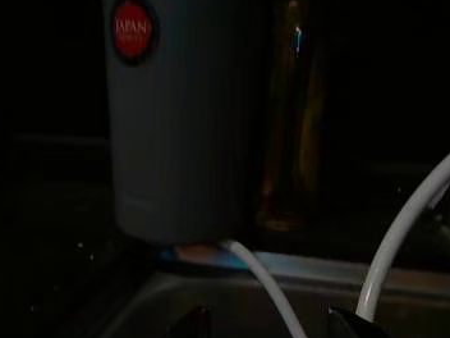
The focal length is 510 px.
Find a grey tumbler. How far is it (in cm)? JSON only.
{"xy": [183, 8], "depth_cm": 35.4}
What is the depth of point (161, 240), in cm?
42.8
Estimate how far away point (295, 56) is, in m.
0.417
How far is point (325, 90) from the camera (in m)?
0.443
